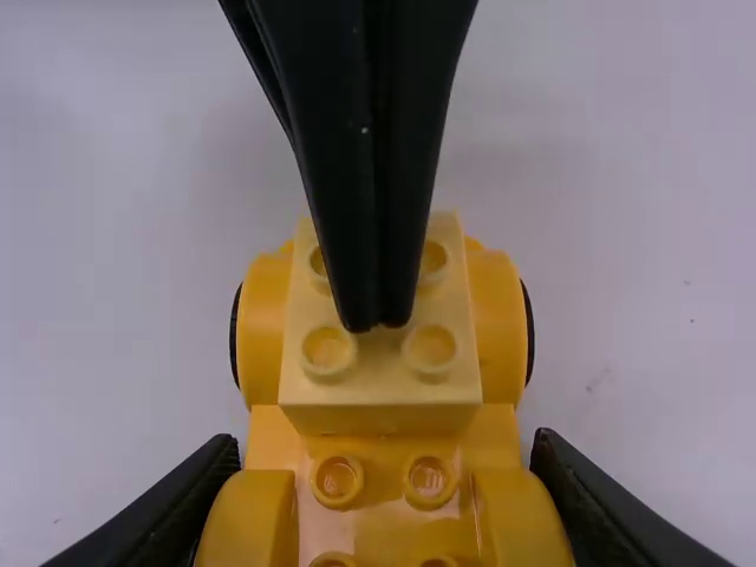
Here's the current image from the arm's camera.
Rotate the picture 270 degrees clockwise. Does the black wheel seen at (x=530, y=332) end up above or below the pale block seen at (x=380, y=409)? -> above
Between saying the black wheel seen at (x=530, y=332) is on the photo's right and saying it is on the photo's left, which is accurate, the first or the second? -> the first
